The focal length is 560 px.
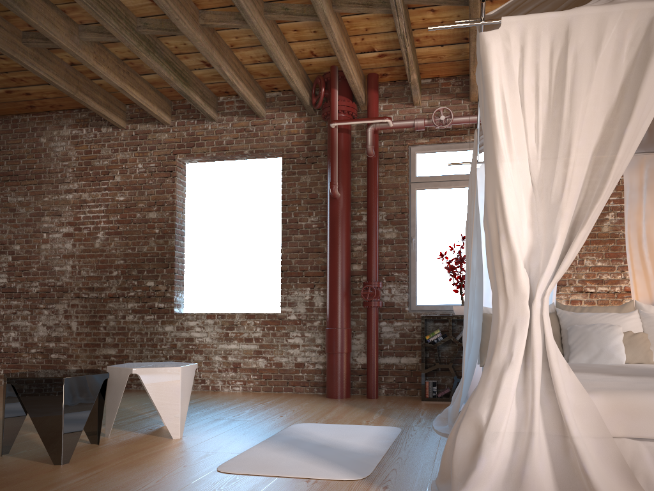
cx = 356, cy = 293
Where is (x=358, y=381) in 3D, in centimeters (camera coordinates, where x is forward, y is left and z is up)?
(603, -4, -94)

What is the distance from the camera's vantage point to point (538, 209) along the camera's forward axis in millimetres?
2416

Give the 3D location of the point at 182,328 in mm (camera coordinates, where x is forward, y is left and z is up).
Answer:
(6464, 1973, -397)

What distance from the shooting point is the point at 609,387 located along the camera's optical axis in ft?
8.43

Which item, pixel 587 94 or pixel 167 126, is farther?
pixel 167 126

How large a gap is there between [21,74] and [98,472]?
4.96m

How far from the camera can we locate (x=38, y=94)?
648 centimetres

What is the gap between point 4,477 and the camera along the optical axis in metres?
2.90

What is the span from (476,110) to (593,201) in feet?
12.9

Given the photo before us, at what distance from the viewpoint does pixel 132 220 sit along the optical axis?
21.8 ft

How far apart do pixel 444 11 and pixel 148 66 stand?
120 inches

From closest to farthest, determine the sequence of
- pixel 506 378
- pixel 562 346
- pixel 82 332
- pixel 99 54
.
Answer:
pixel 506 378, pixel 562 346, pixel 99 54, pixel 82 332

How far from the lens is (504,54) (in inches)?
94.3

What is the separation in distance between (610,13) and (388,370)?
4.21 m

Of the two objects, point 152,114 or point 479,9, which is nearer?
point 479,9

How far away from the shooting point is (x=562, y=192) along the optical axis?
2314 mm

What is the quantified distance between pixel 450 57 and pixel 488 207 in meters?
3.70

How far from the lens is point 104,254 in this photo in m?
6.72

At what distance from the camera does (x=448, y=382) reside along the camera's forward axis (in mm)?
5833

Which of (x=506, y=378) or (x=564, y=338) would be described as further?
(x=564, y=338)

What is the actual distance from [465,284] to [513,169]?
2.23m

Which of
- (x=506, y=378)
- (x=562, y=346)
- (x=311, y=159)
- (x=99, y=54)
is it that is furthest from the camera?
(x=311, y=159)

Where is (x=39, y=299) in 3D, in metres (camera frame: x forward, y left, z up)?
(6.87, 3.85, -0.06)
